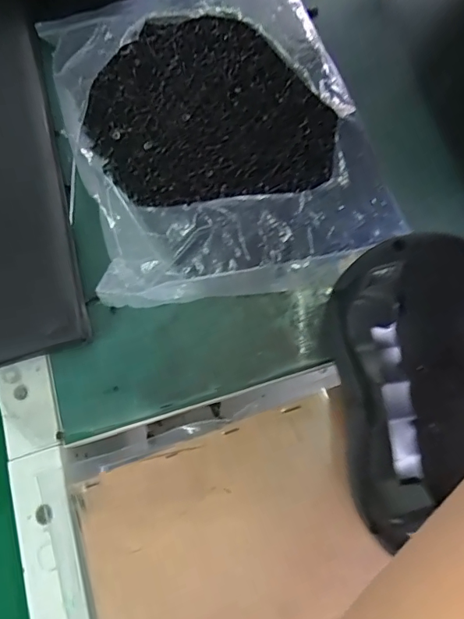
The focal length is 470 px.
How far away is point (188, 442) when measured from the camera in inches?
13.00

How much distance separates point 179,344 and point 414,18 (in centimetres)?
33.8

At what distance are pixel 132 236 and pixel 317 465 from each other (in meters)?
0.200

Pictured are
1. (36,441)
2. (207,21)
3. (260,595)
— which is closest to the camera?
(260,595)

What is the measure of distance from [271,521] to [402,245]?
0.639 ft

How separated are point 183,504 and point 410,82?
36.4 centimetres

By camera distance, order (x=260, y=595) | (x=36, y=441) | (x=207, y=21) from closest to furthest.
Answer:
(x=260, y=595), (x=36, y=441), (x=207, y=21)

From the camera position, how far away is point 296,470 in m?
0.323

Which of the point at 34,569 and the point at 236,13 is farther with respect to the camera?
the point at 236,13

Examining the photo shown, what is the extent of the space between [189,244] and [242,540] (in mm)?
197

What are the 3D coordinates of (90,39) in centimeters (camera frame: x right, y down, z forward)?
(-11.8, -22.5, 37.9)

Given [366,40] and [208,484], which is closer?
[208,484]

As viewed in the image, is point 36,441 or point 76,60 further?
point 76,60

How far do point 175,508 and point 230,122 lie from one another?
28.6 centimetres

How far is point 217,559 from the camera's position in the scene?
0.313 meters

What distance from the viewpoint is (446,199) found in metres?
0.342

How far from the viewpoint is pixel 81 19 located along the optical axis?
0.384 m

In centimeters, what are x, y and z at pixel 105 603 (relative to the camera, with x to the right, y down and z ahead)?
(-8.0, 18.6, 30.9)

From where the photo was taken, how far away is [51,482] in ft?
1.090

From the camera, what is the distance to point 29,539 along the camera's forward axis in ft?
1.070

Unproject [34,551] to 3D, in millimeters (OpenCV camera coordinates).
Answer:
(-132, 162, 323)

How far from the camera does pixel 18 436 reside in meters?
0.341

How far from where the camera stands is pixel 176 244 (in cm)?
31.8
